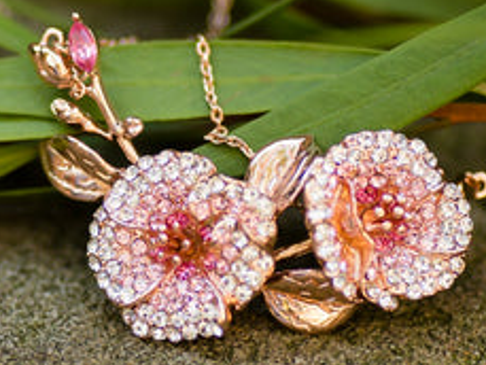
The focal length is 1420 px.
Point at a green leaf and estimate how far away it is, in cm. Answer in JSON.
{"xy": [143, 79], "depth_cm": 15.4}
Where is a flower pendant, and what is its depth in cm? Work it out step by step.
Location: (232, 221)
Opposite edges: (45, 170), (461, 264)
Size in pixels = √((461 − 45)² + (264 − 170)²) = 426 px
Real size ≈ 4.4 cm
Distance from the camera = focal length × real size ÷ size in pixels = 1420 × 4.4 ÷ 426 = 14.7 cm
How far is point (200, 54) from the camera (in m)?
0.154
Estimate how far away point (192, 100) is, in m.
0.152
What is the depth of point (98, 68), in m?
0.154
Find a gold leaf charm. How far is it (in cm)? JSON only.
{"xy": [306, 302], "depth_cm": 14.6}
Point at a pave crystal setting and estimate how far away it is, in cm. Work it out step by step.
Location: (181, 247)
Opposite edges: (168, 340), (194, 155)
Size in pixels = √((194 − 168)² + (340 − 155)²) = 187 px
Real size ≈ 1.9 cm
Distance from the camera = focal length × real size ÷ size in pixels = 1420 × 1.9 ÷ 187 = 14.4 cm
